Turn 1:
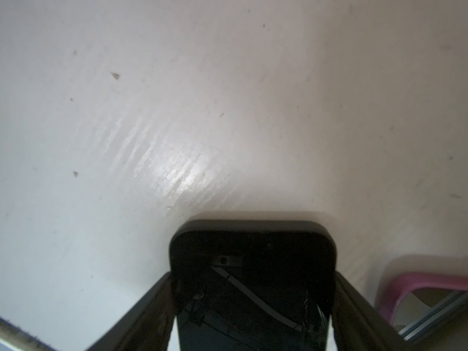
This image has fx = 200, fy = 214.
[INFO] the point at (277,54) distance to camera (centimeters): 7.2
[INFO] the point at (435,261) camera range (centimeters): 8.5
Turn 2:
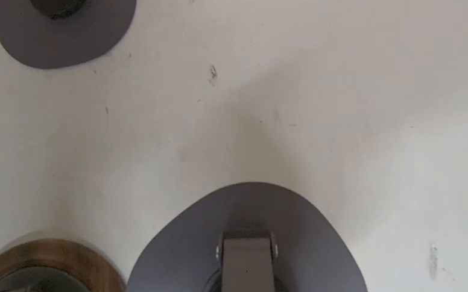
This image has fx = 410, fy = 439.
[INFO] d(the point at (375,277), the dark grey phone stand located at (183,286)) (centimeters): 10.3
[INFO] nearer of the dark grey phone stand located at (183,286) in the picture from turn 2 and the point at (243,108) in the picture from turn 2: dark grey phone stand located at (183,286) in the picture from turn 2
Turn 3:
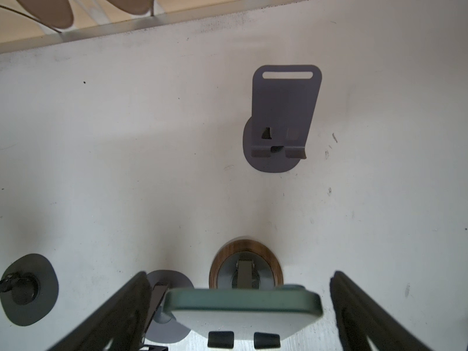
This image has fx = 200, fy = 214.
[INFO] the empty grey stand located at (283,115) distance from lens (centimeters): 18.4
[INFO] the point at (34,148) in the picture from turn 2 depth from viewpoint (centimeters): 22.0
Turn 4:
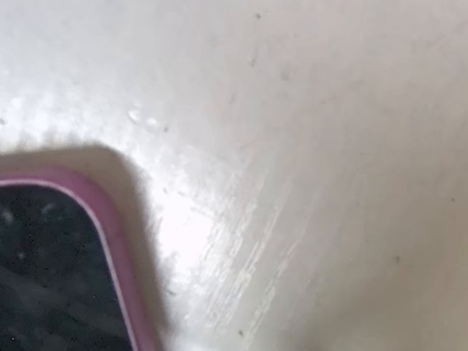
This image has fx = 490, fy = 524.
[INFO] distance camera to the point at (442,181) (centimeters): 10.4
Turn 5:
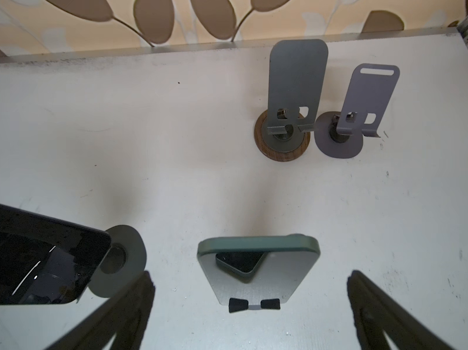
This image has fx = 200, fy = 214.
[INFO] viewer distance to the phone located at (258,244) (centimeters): 10.7
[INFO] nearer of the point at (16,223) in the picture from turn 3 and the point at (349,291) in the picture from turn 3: point at (349,291) in the picture from turn 3
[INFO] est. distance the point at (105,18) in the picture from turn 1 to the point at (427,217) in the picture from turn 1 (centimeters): 15.0
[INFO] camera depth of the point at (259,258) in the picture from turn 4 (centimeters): 11.5
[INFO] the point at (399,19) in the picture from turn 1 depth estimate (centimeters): 6.6
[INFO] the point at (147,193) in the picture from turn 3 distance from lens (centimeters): 27.1
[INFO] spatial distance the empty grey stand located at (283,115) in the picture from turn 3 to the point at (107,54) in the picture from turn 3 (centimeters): 28.7
